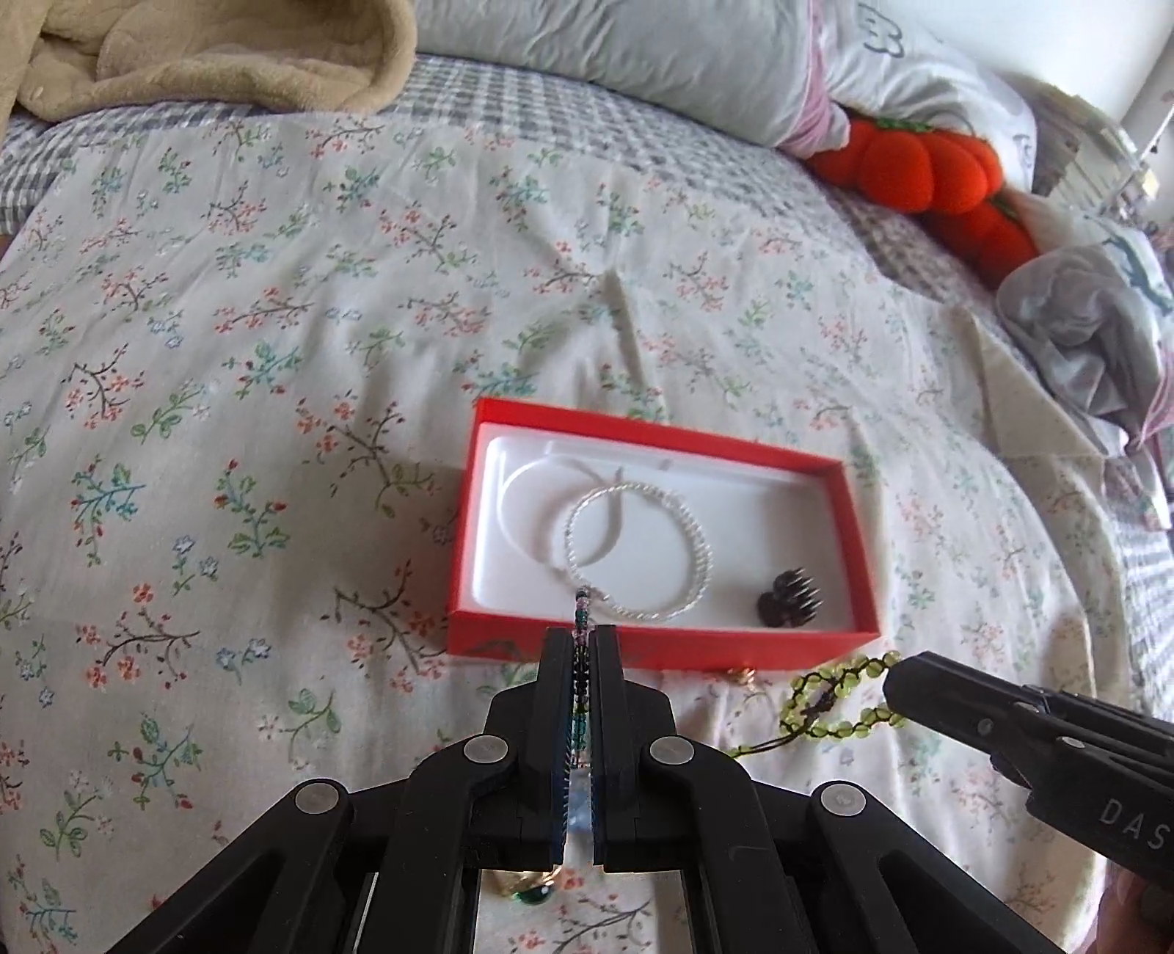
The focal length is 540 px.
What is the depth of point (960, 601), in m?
0.316
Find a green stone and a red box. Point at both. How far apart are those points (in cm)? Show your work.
Green stone: at (533, 894), depth ~ 16.3 cm
Red box: at (662, 647), depth ~ 20.3 cm
Offset across the image ~ 10.6 cm
Depth offset = 20.3 - 16.3 = 4.0 cm
Distance = sqrt(offset across the image**2 + depth offset**2) = sqrt(10.6**2 + 4.0**2) = 11.3 cm
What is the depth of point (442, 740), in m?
0.195
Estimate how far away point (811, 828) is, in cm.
6.4
